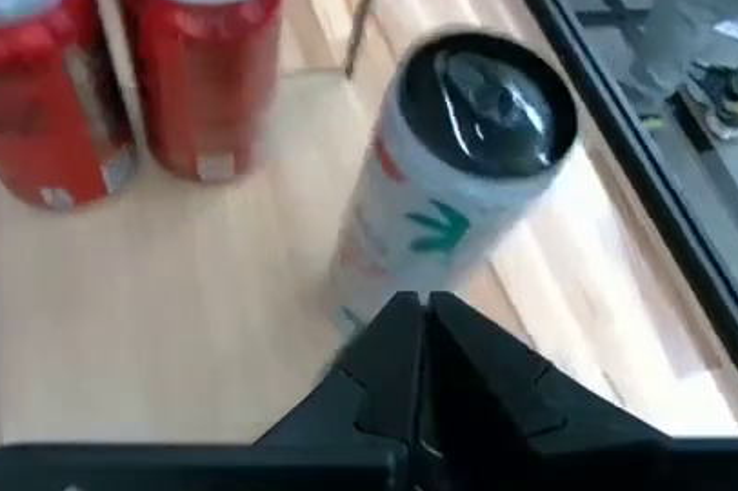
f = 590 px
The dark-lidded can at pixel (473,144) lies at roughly 0.162 metres from the camera.
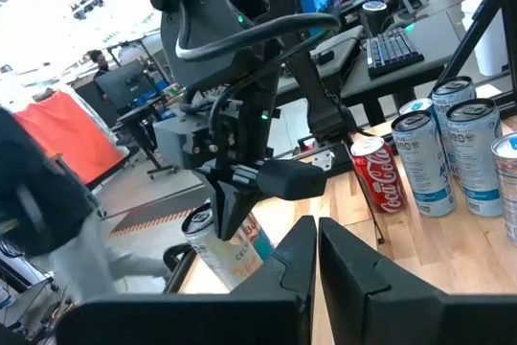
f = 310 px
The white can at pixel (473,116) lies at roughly 0.364 metres from the camera.
